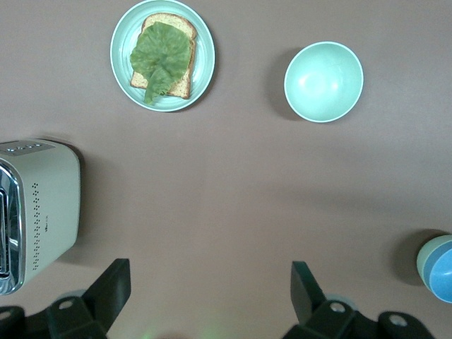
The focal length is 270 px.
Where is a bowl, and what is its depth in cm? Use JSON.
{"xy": [323, 80], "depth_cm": 51.3}
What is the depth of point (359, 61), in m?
0.511
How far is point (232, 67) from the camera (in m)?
0.529
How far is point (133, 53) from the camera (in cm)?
50.8
